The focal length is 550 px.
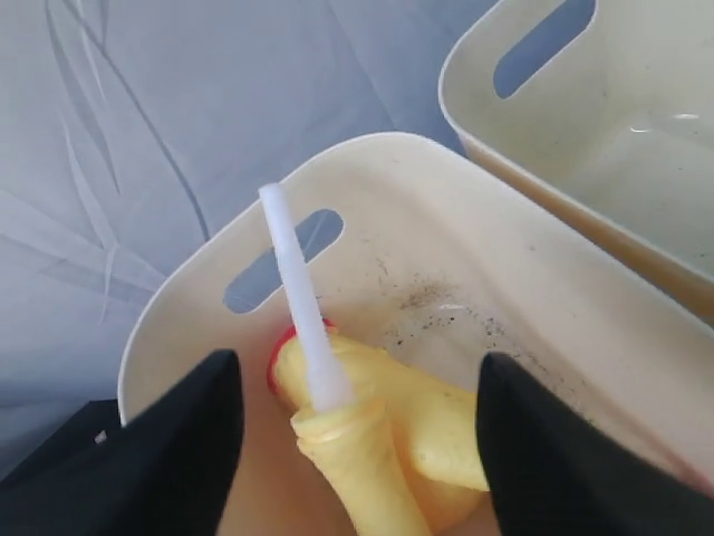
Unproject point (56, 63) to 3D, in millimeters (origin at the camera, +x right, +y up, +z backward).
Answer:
(-185, 111, -344)

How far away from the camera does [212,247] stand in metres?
0.27

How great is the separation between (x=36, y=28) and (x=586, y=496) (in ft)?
1.23

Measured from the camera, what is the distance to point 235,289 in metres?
0.30

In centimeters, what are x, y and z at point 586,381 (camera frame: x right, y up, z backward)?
(11.6, -7.0, -27.9)

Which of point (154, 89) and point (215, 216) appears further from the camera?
point (215, 216)

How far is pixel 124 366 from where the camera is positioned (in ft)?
0.80

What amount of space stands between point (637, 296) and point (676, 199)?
0.655 feet

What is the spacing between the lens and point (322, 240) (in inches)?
12.38

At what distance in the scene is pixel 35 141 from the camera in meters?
0.36

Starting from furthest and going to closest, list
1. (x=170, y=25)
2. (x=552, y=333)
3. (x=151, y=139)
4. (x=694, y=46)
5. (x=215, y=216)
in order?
(x=215, y=216) → (x=151, y=139) → (x=170, y=25) → (x=694, y=46) → (x=552, y=333)

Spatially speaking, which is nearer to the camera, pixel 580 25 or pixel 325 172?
pixel 325 172

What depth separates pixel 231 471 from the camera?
11.0cm

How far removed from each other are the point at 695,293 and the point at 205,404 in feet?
0.51

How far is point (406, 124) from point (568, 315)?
0.32 meters

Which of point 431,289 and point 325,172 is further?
point 431,289

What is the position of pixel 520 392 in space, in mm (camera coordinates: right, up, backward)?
(29, -26, -97)

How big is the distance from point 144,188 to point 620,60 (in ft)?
1.12

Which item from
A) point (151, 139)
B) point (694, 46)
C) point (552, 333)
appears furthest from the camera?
point (151, 139)

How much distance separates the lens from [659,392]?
190 millimetres

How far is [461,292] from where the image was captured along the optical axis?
0.34 metres

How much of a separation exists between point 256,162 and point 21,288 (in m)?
0.21

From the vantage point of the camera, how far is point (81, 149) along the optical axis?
15.03 inches
